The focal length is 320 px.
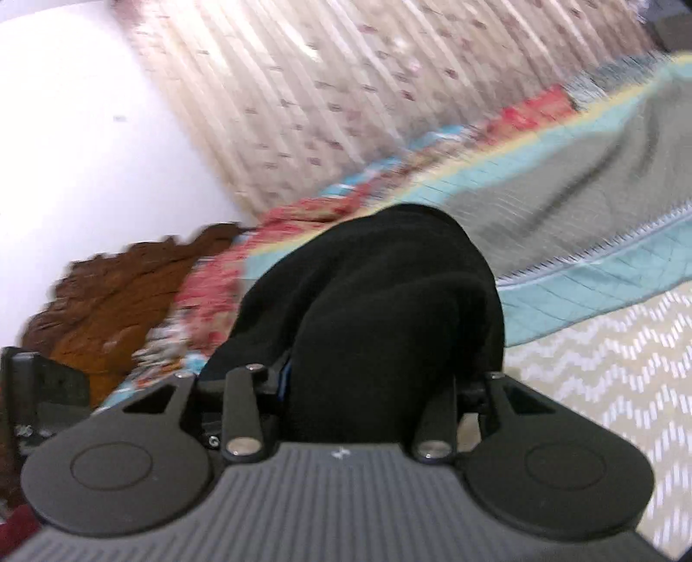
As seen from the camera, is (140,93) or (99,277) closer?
(99,277)

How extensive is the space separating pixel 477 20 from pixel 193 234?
1.47 meters

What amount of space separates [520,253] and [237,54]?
1.42 metres

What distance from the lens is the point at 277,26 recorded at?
3.294 feet

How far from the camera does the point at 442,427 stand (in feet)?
0.21

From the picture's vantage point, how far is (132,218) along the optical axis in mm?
1165

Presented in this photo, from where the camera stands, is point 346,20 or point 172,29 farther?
point 172,29

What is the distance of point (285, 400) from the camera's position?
92 mm

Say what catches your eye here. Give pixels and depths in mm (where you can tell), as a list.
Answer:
- curtain (337, 95): 1109 mm
- wall (78, 129)

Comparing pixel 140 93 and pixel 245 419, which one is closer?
pixel 245 419

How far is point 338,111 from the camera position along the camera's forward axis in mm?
1145

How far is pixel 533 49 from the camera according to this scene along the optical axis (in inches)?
28.74

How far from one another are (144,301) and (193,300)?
21.6cm

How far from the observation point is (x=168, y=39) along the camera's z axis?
3.784 feet

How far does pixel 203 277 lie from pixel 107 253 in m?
0.45

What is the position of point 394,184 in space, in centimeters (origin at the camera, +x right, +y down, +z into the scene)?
(16.0, -29.0, 94.0)

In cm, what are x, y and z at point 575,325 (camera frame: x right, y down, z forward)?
(25.7, 4.9, 28.4)

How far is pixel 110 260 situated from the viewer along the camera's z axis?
40.47 inches
